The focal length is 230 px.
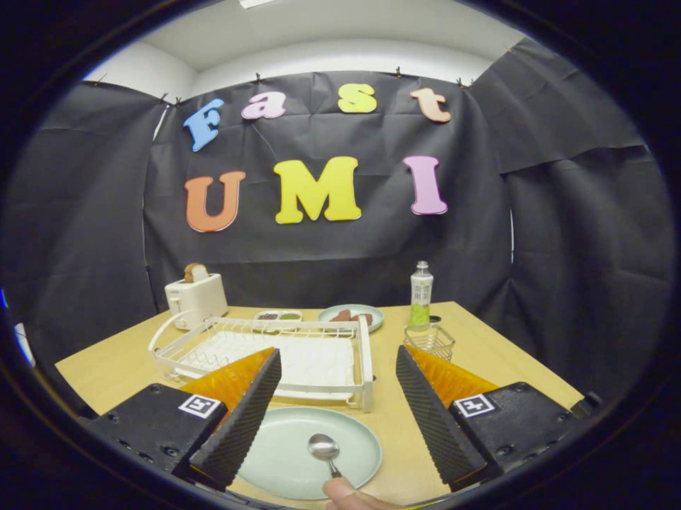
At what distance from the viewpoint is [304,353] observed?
1.527ft

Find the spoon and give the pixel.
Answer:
(323, 448)

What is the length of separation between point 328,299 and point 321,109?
99.0 cm

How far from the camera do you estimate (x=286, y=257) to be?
90.4 cm

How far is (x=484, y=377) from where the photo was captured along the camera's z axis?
0.298 m

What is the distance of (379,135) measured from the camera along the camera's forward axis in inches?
34.03

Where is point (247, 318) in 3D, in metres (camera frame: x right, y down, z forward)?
(-0.324, 0.253, 0.726)

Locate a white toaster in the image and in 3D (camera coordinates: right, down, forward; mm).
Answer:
[196,297], at (-420, 141, 562)

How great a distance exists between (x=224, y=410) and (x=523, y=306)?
1.086 m

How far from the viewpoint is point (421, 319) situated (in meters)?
0.549

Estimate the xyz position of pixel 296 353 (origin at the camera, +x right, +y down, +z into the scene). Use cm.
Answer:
(-10.0, 25.4, 46.3)

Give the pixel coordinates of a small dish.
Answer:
[279,316]

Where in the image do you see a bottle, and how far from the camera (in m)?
(421, 294), 0.546 m

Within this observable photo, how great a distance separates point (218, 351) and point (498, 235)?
1.133m

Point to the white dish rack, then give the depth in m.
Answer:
[316, 361], 0.428 m

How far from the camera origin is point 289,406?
274mm

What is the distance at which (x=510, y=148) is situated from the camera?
69.6 centimetres

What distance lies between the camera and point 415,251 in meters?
0.885

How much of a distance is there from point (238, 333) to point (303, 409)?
376 millimetres

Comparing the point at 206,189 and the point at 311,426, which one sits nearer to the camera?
the point at 311,426

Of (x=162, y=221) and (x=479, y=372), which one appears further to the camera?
(x=162, y=221)

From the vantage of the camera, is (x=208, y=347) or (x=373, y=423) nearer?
(x=373, y=423)

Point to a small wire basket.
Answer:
(429, 341)
